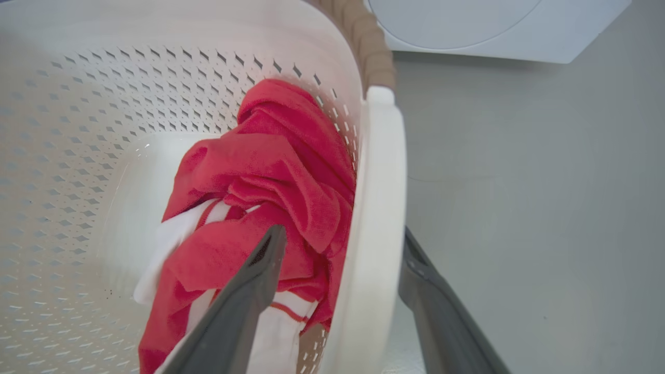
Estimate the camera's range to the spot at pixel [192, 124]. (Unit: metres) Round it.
Approx. 0.23 metres
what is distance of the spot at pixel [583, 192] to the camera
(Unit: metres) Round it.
Approx. 0.19 metres
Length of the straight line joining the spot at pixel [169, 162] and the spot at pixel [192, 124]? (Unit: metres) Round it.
Approx. 0.05 metres
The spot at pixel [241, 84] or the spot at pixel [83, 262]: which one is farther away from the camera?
The spot at pixel [83, 262]
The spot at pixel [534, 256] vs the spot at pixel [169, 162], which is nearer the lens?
The spot at pixel [534, 256]
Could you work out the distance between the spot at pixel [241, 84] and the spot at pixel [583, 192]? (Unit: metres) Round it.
Approx. 0.27 metres
